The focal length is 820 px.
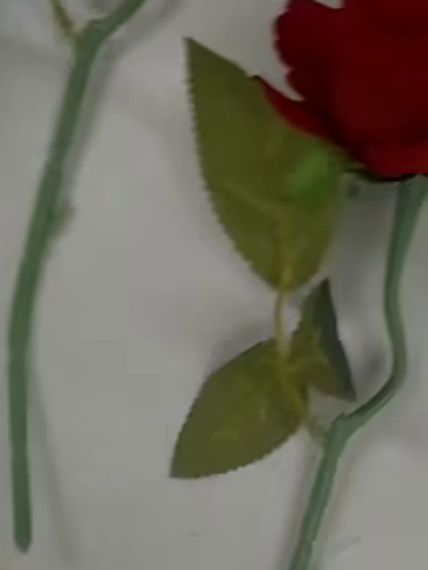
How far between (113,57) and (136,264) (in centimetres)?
6.6

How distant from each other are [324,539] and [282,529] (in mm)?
14

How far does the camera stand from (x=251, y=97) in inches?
8.87

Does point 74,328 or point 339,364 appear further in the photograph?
point 74,328

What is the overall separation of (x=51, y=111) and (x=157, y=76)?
38 millimetres

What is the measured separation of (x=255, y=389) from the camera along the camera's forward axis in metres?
0.25

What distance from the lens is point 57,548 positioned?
283mm

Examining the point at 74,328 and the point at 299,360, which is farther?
the point at 74,328

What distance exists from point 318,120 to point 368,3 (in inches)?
1.52

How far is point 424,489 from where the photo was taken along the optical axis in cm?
24.5

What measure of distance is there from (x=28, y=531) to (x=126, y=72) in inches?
6.21

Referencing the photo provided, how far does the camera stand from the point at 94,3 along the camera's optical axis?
0.27 m

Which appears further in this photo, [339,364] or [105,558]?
[105,558]

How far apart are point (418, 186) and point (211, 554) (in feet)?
0.44

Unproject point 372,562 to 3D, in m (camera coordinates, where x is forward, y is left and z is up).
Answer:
(0.251, -0.050, -0.088)

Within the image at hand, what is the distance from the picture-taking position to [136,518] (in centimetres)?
27.4

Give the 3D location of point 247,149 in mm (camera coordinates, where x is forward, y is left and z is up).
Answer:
(225, -9, 36)

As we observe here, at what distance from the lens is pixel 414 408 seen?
24.5 centimetres

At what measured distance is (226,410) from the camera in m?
0.26

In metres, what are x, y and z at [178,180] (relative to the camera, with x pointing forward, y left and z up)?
(0.264, 0.011, 0.033)

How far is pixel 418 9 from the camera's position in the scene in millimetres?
176
